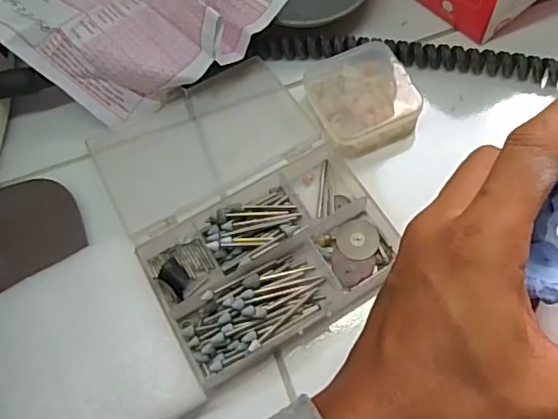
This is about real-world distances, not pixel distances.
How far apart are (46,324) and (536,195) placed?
0.225 meters

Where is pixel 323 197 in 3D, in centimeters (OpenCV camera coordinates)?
(2.4, -0.7, 30.7)

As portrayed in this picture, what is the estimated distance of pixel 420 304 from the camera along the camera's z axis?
8.52 inches

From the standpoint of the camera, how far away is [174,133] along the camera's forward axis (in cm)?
33.2

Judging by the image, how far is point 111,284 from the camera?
0.279m

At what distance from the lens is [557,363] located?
20.4 centimetres

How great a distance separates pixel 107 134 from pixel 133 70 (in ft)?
0.137

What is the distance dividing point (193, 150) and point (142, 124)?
3.6 cm

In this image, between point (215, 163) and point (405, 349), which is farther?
point (215, 163)

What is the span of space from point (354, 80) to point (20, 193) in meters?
0.203

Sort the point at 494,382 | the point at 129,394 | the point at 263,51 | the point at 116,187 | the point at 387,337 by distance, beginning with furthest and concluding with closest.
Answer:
the point at 263,51 → the point at 116,187 → the point at 129,394 → the point at 387,337 → the point at 494,382

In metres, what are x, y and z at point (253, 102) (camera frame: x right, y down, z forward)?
(-0.016, -0.066, 0.340)

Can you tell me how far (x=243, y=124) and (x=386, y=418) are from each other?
189mm

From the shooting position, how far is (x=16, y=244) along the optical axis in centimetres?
31.1

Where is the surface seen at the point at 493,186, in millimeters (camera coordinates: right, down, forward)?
(82, -10, 216)

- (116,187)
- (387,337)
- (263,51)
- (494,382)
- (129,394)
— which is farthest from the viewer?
(263,51)

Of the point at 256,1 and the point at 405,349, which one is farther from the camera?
the point at 256,1

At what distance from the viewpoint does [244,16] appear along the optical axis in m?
0.331

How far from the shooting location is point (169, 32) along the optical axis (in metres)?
0.326

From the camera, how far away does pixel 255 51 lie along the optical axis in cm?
34.2

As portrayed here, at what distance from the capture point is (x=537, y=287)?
0.776 ft

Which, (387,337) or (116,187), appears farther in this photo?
(116,187)

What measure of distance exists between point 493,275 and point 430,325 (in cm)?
2.9
